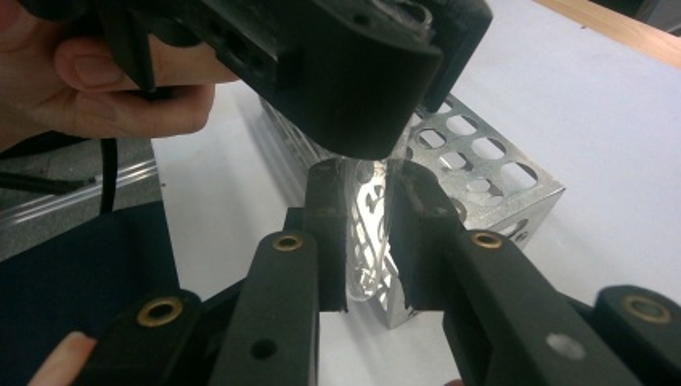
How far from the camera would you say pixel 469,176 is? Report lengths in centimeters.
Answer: 18.4 centimeters
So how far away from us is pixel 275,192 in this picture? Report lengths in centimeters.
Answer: 28.3 centimeters
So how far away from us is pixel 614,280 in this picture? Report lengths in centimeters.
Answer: 21.8 centimeters
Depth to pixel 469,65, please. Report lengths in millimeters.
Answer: 374 millimeters
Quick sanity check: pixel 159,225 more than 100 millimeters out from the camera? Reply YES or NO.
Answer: YES
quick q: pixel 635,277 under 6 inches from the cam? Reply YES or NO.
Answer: NO
